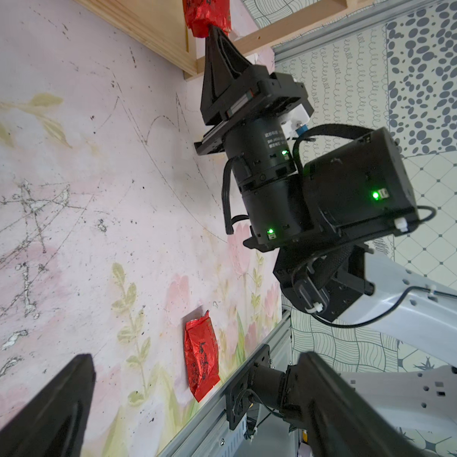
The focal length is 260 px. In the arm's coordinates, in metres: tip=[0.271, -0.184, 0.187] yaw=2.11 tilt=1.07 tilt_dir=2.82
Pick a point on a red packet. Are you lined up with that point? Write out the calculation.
Red packet: pixel (201, 345)
Spot straight below the gripper: (13, 314)
Error right in the image ≈ 0.227 m
Error up in the image ≈ -0.071 m
Image right, in the arm's axes = (cos(yaw), sin(yaw)) = (cos(2.11), sin(2.11)) = (-0.513, 0.858)
Image up, in the arm's axes = (-sin(yaw), cos(yaw)) = (-0.858, -0.513)
Move = error right × image right + error up × image up = 0.227 × (-0.513, 0.858) + (-0.071) × (-0.858, -0.513) = (-0.056, 0.231) m
Goal = tip + move = (0.271, -0.184) + (-0.056, 0.231) = (0.215, 0.047) m
Length of the move = √((-0.056)² + 0.231²) = 0.238 m
Lined up (within 0.02 m)? 0.238 ≥ 0.02, so no
